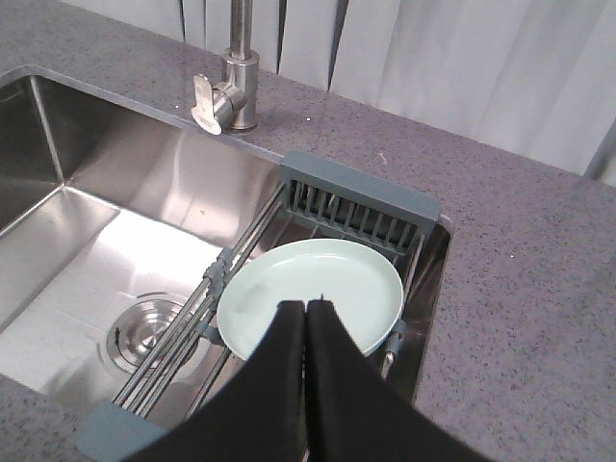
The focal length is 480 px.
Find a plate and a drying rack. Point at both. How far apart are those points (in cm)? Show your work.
Plate: pixel (345, 271), depth ≈ 50.7 cm
Drying rack: pixel (321, 197), depth ≈ 57.3 cm
Offset across the image ≈ 8.4 cm
Depth offset = 57.3 - 50.7 = 6.6 cm
Total distance = √(offset across the image² + depth offset²) = √(8.4² + 6.6²) = 10.7 cm
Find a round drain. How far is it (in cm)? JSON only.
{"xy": [136, 332], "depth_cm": 60.4}
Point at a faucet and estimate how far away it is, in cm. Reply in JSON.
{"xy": [225, 106], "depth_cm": 53.3}
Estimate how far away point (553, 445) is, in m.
0.36
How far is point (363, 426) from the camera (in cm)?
6.7
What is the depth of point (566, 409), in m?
0.39
